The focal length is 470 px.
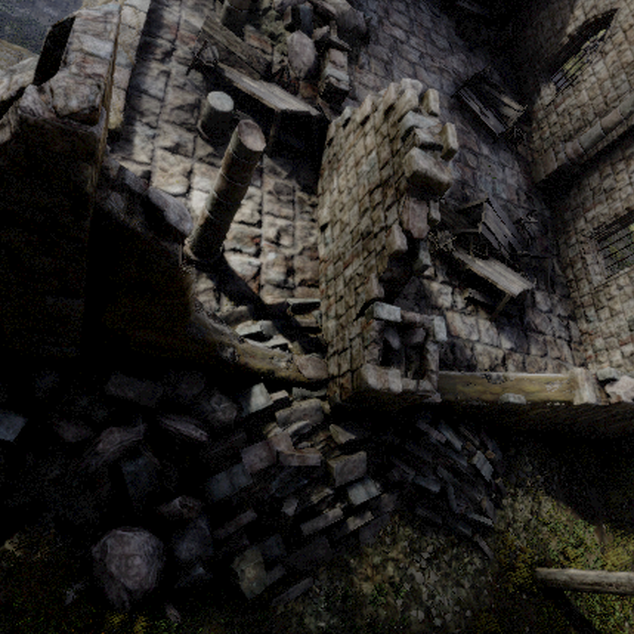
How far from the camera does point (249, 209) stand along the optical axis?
1147 centimetres

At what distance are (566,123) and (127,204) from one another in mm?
18253

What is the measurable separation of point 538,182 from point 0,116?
17325mm

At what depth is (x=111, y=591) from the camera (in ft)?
20.9

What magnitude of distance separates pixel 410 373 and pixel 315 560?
12.2 feet

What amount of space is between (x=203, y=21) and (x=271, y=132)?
4.04 metres

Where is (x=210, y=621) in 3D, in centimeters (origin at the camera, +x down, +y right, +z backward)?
(470, -163, -689)

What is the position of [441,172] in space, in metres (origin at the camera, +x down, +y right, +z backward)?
(-2.45, 2.16, -8.39)

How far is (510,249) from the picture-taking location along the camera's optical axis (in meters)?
15.5

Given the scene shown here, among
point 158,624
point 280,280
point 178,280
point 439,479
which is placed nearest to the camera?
point 178,280

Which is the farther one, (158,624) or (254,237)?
(254,237)

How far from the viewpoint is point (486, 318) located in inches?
534

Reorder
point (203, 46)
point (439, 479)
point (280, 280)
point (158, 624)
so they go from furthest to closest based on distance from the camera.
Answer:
point (203, 46) → point (280, 280) → point (439, 479) → point (158, 624)

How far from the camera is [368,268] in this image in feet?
30.3

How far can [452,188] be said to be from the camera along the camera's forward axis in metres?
15.5

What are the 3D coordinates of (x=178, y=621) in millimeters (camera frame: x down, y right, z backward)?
(4501, -2044, -6623)

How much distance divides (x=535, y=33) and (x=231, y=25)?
14.3 m

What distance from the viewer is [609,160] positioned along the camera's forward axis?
52.5 feet

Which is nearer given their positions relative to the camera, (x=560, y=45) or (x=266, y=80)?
(x=266, y=80)

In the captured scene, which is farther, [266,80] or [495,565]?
[266,80]

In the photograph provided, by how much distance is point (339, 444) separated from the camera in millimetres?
8597

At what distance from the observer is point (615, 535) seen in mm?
12007

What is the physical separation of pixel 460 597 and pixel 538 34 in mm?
21674
